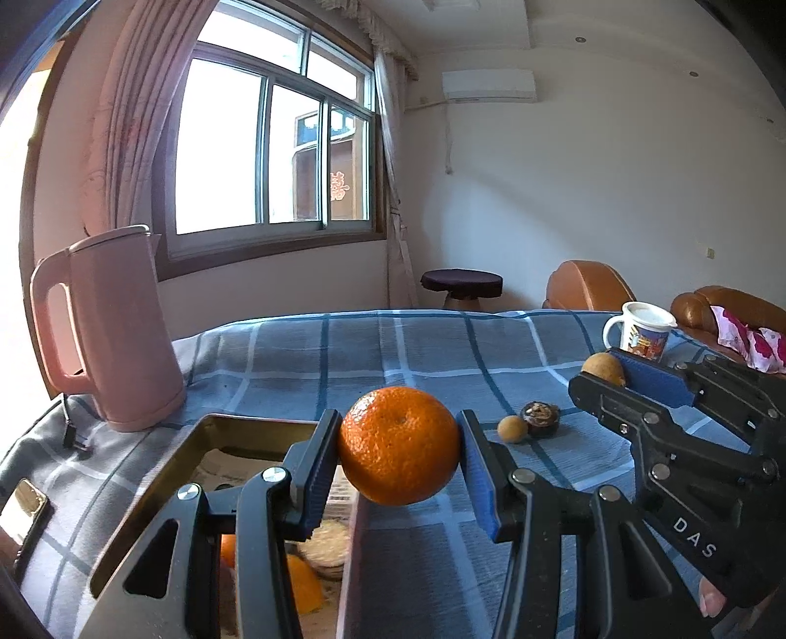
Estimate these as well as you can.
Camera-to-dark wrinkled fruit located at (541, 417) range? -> 26.2 centimetres.
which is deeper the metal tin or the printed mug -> The printed mug.
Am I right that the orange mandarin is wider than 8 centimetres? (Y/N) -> N.
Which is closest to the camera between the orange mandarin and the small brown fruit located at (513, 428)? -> The orange mandarin.
